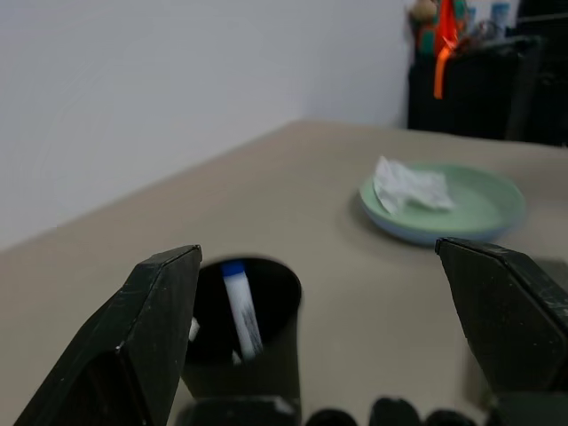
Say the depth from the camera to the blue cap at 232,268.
I'd say 21.9 cm.
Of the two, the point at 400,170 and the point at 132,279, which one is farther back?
The point at 400,170 is further away.
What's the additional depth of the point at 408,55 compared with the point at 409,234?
The gap is 81.5 cm.
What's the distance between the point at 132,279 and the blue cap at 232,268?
About 14.7 cm apart.
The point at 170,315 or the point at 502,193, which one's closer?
The point at 170,315, I think.
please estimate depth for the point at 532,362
About 6.7 cm.
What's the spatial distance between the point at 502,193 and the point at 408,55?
95.3 cm or so.
